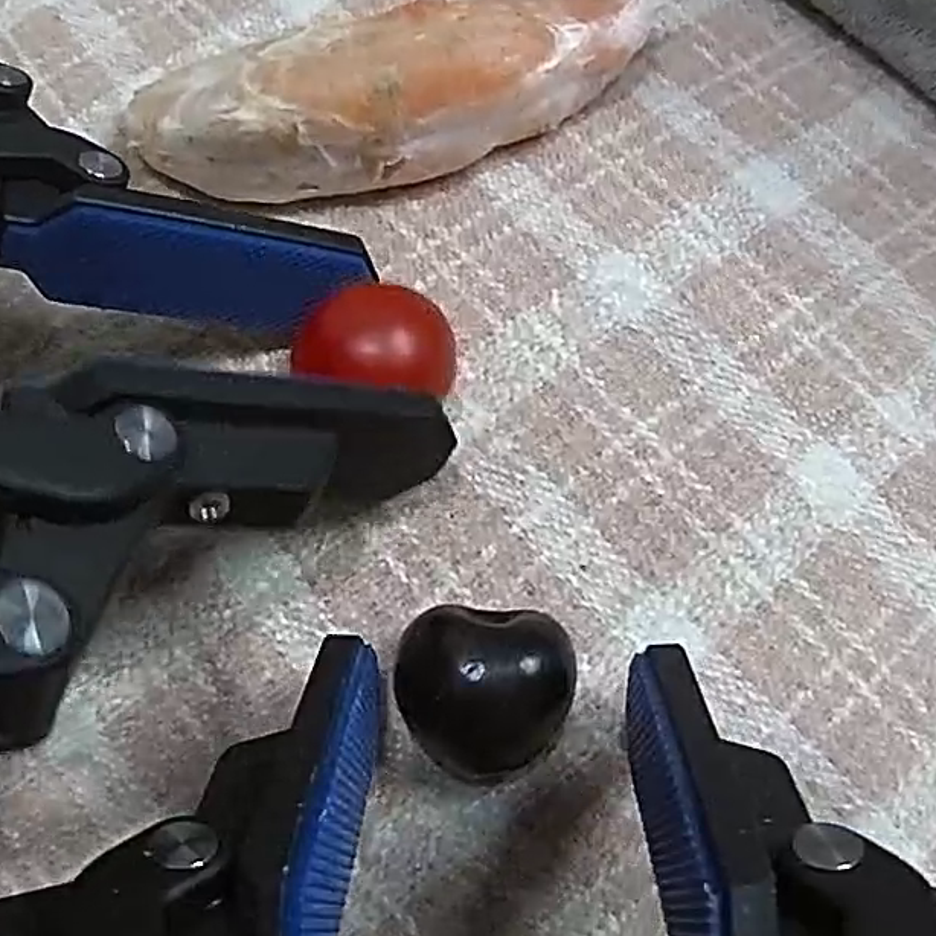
Query: Measured side to side, is the dark cherry at column 482, row 712 larger than 5 centimeters?
Result: No
